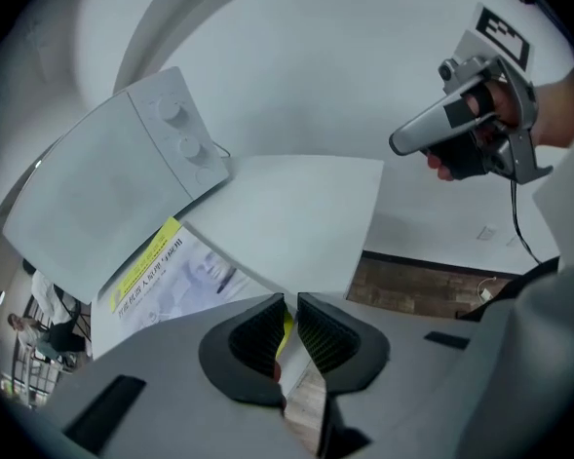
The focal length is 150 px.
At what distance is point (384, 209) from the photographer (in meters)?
0.61

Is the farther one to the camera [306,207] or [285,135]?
[285,135]

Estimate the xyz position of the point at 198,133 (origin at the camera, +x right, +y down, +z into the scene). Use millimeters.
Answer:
(-167, -179, 220)

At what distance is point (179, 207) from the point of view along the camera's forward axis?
10.31 inches

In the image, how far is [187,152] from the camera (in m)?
0.23

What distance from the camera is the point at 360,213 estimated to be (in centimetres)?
17.8

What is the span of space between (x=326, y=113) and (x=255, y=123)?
300 mm

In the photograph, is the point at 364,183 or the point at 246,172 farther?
the point at 246,172

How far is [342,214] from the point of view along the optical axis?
0.18 meters

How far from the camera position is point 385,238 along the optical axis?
73.7 centimetres

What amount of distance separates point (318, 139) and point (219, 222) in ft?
1.59

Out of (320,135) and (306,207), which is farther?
(320,135)

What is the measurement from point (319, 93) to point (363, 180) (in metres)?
0.39

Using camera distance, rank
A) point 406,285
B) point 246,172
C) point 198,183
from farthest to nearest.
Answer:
point 406,285
point 246,172
point 198,183

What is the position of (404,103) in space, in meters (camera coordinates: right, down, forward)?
(0.353, -0.370, 0.280)

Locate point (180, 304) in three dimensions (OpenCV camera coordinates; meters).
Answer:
(-0.112, 0.081, 0.128)

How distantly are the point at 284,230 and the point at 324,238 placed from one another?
0.05 m

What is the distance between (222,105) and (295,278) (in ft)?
2.47

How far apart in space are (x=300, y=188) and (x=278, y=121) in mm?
437

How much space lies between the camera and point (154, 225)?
236 millimetres

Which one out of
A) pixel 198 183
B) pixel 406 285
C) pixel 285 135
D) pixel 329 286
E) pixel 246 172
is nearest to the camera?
pixel 329 286

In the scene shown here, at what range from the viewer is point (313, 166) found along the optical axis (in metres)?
0.29

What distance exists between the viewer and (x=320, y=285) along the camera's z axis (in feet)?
0.44
